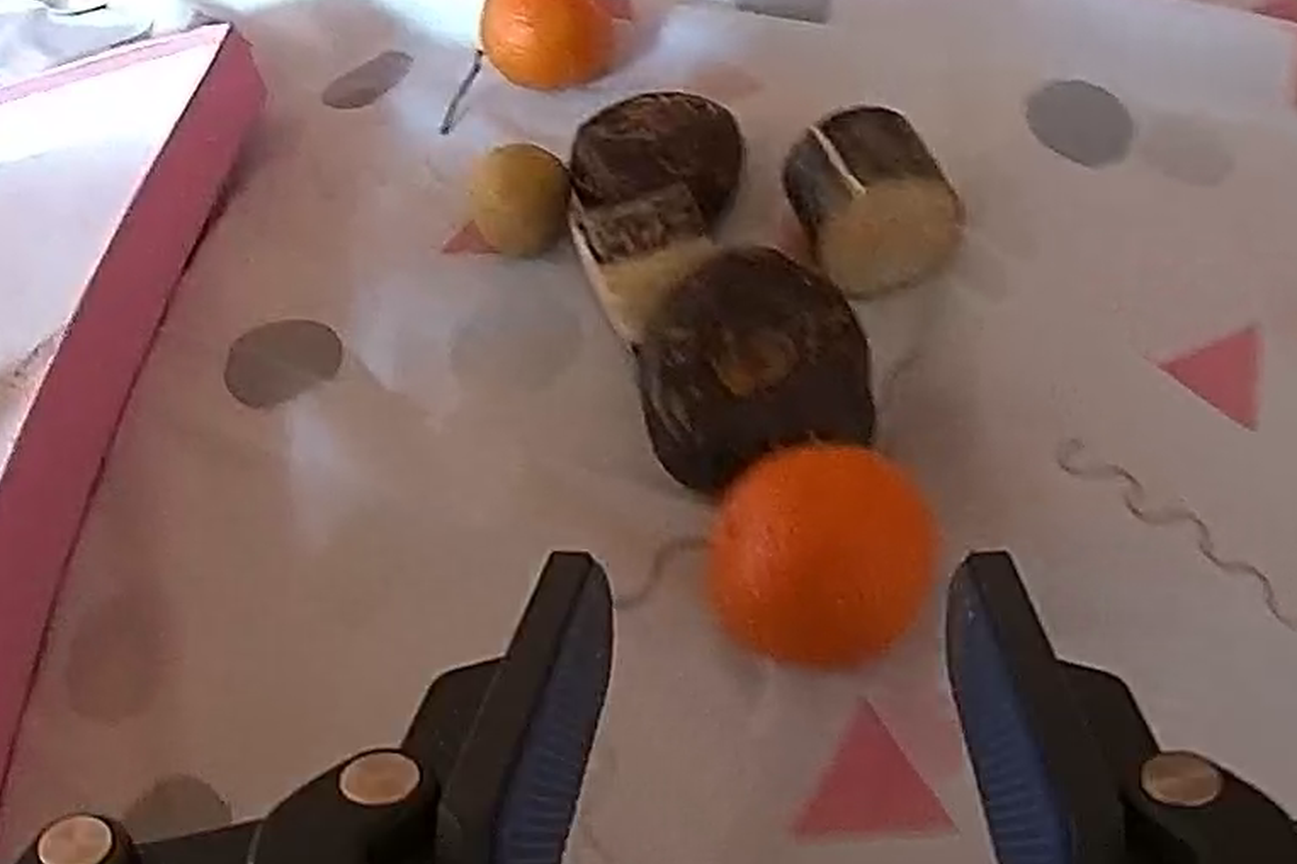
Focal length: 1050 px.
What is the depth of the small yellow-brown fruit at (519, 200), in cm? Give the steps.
Real size ≈ 2.8 cm
Endpoints: (519, 143), (519, 257)
Apparent size = 257 - 143 = 114 px
Distance from the camera = focal length · real size / apparent size = 1050 · 2.8 / 114 = 25.8 cm
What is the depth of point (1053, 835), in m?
0.073
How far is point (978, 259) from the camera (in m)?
0.246
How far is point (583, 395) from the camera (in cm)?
22.4
